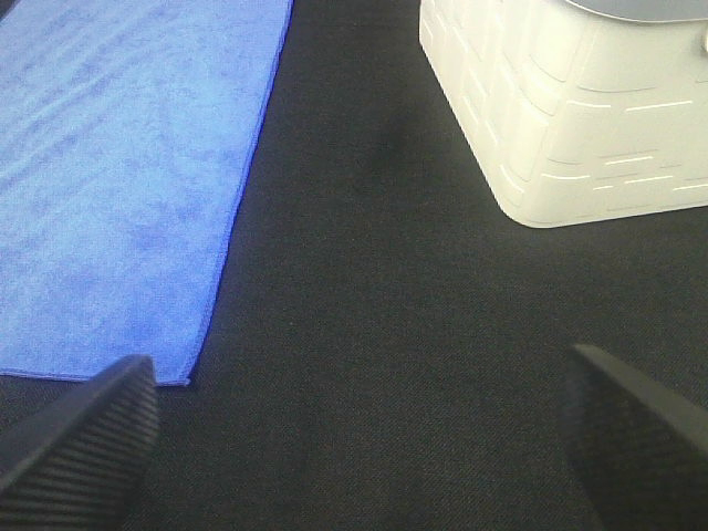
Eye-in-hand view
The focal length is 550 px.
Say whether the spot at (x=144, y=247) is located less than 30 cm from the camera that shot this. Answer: no
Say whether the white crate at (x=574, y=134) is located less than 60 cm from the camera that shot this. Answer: yes
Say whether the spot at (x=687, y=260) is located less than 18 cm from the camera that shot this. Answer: no
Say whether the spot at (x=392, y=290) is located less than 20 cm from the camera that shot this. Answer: no
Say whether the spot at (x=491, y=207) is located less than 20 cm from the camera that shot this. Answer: no
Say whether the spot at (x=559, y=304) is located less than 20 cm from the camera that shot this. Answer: no
